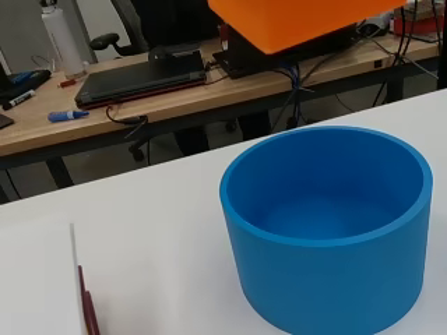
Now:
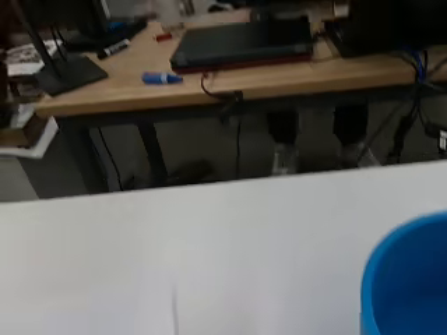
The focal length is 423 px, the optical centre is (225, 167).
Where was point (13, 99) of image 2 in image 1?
out of view
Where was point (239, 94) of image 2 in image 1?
[144, 118]
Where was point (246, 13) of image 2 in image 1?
[145, 55]
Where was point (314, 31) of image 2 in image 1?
[206, 62]
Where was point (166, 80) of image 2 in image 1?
[73, 116]
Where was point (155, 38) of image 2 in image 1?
[60, 85]
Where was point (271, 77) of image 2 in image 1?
[172, 101]
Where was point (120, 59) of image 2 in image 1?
[26, 107]
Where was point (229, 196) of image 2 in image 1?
[132, 178]
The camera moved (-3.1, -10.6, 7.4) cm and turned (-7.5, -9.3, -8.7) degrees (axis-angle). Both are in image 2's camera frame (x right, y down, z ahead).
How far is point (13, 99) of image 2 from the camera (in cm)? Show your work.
In image 1: out of view, so can't triangulate
Estimated depth ≈ 149.6 cm
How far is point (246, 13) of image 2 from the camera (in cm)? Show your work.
In image 1: (145, 55)
Lens distortion: small
Without the rotation = (145, 55) rotated by (7.5, 9.3, 8.7) degrees = (235, -11)
Shift in y = -11 - 13 = -24 px
Pixels from centre = -11 - 167 = -178 px
Depth = (focal length * move down - pixels from centre * move ahead) / shift = (423 * (-10.6) - (-178) * 7.4) / (-24) = (-4483.8 - (-1317.2)) / (-24) = -3166.6 / (-24) = 131.9 cm
